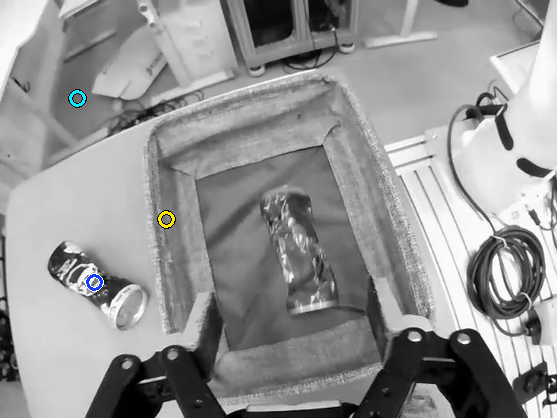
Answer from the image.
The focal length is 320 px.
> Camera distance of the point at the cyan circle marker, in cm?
163.1 centimeters
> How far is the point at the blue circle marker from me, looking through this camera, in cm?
30.2 centimeters
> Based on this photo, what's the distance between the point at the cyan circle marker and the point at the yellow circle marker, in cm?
189.9 centimeters
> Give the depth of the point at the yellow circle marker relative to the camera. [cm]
31.9 centimeters
